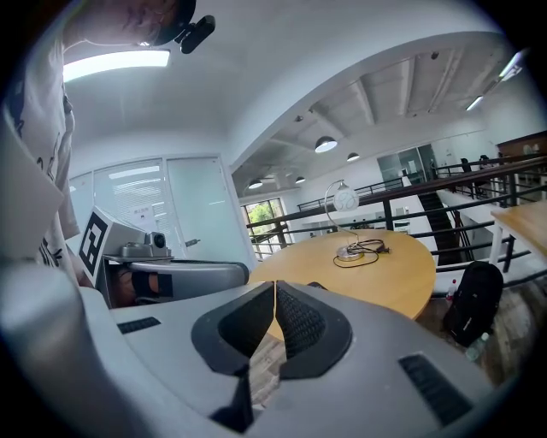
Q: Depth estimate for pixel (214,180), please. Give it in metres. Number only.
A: 2.030
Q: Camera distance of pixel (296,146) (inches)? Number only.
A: 181.3
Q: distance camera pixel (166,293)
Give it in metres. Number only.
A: 0.075
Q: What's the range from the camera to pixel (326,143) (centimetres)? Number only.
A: 246.6
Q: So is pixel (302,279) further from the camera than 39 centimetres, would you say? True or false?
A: True.
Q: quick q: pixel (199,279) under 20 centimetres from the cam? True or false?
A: True.
